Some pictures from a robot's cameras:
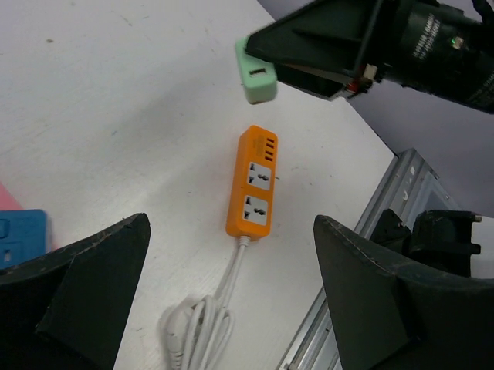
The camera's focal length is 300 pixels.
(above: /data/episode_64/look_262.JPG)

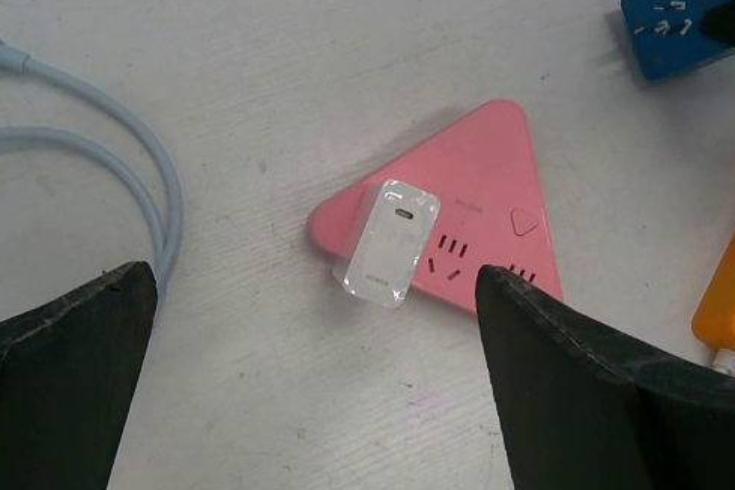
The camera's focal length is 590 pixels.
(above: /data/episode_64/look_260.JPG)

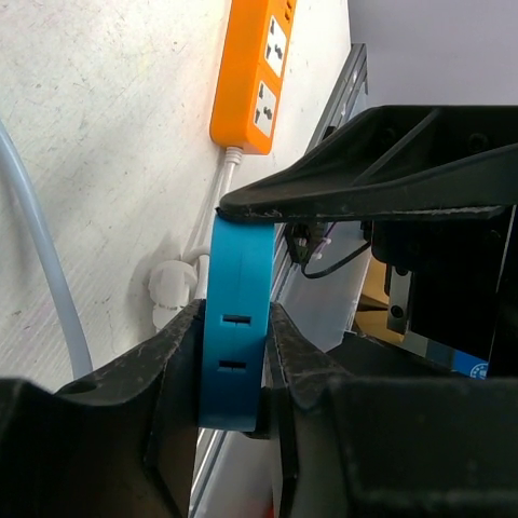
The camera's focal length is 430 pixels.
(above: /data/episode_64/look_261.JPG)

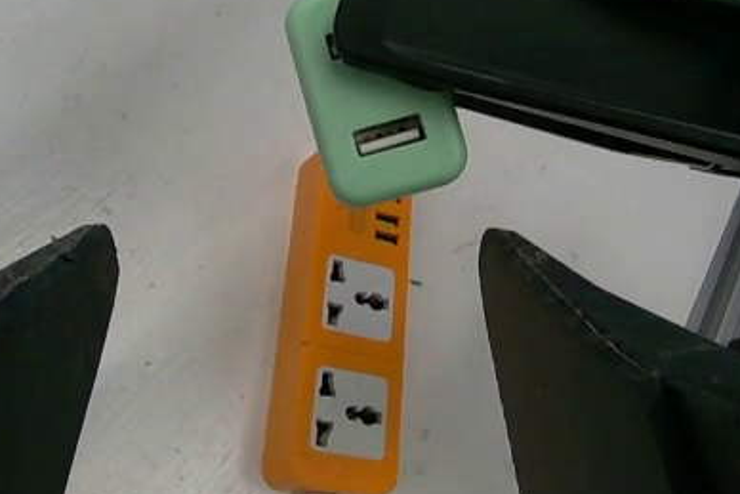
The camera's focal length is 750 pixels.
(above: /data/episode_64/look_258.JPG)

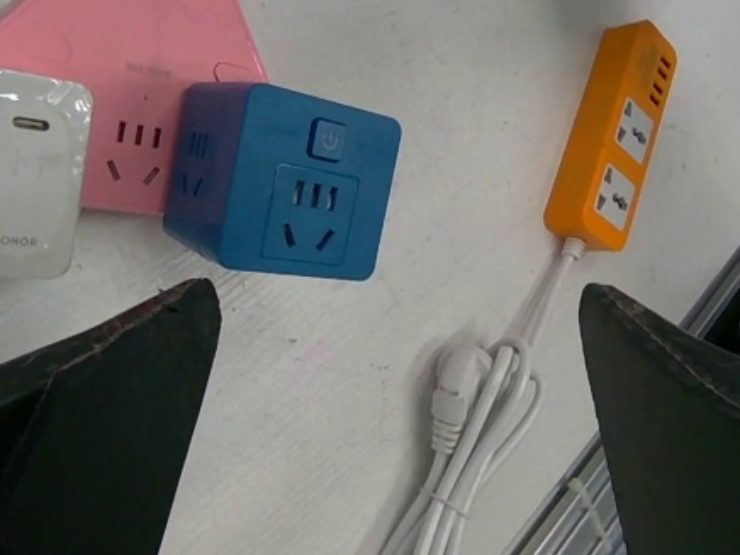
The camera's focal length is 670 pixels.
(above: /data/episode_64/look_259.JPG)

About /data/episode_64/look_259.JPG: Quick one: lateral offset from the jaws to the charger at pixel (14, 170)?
4.0 in to the left.
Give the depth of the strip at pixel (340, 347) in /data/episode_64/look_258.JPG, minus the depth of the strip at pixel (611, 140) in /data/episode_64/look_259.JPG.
-4.2 in.
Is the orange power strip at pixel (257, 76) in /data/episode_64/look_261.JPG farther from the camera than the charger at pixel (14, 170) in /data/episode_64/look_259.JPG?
Yes.
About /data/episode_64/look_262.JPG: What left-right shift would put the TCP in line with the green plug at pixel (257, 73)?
0.6 in to the right.
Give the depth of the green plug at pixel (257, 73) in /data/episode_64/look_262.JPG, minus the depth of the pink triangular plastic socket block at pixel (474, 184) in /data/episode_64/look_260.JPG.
-3.9 in.
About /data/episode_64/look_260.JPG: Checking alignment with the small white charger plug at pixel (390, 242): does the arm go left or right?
Right.
